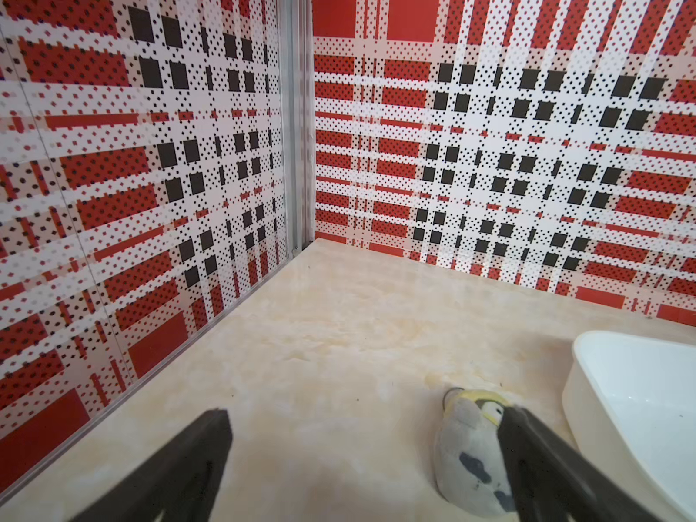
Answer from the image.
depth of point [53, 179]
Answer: 22.8 cm
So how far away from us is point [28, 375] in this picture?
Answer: 24.1 cm
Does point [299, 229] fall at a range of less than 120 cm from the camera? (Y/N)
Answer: Y
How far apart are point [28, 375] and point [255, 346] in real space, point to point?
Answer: 17.0 cm
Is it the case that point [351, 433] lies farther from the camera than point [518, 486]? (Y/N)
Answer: Y
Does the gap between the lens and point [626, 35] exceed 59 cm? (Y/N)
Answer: N
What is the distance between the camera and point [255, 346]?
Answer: 32.2 cm
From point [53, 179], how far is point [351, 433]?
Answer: 29.3 cm
